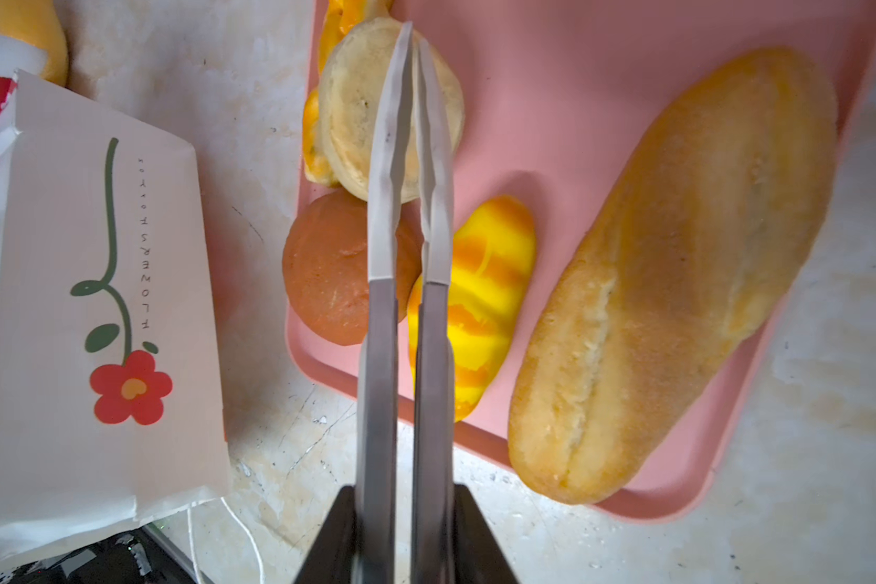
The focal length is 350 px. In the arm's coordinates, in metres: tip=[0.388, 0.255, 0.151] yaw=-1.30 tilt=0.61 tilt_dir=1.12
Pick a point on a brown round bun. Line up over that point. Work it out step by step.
Brown round bun: at (325, 252)
Going straight down, the gripper lands at: (487, 391)
Error right in the picture ~ -0.088 m
Error up in the picture ~ 0.072 m
Picture right, in the arm's axes = (cos(yaw), sin(yaw)) = (cos(-1.30), sin(-1.30)) = (0.267, -0.964)
Picture up, in the arm's axes = (-sin(yaw), cos(yaw)) = (0.964, 0.267)
Move = error right * picture right + error up * picture up = -0.088 * (0.267, -0.964) + 0.072 * (0.964, 0.267) = (0.046, 0.104) m
Goal = tip + move = (0.388, 0.255) + (0.046, 0.104) = (0.434, 0.359) m
Distance to move = sqrt(0.046**2 + 0.104**2) = 0.114 m
Lined up to begin with (within 0.02 m)? 0.114 >= 0.02, so no
